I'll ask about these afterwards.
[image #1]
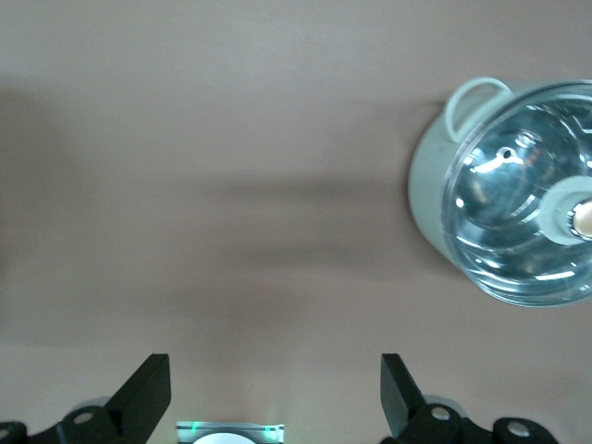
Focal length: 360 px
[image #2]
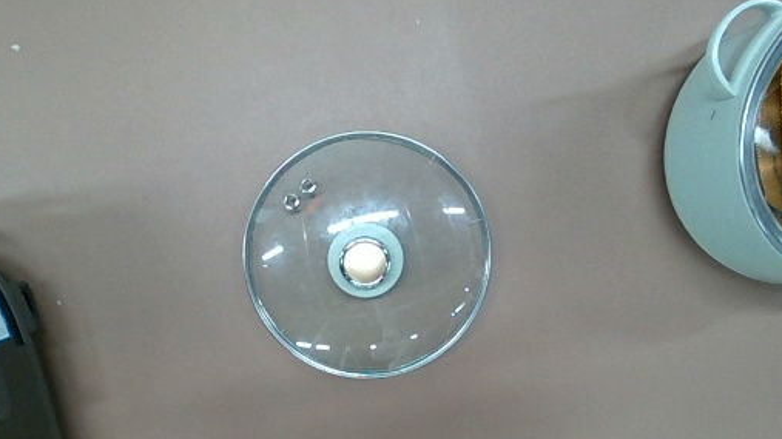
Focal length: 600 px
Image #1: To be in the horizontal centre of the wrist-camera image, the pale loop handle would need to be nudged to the left.
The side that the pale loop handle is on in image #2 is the right.
